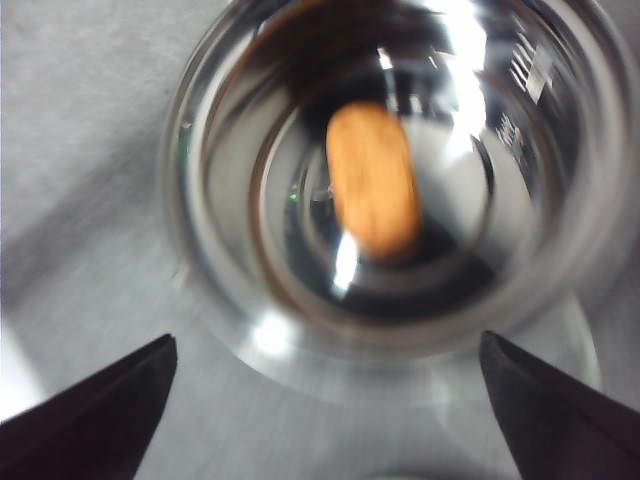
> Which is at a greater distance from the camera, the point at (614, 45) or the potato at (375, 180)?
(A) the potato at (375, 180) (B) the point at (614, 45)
A
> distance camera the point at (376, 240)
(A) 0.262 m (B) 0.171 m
A
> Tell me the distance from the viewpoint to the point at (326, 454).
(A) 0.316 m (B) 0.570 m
A
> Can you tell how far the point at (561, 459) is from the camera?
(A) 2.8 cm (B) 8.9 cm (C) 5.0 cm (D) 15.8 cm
B
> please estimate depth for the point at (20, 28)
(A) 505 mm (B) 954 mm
A
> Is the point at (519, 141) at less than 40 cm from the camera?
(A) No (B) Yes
B
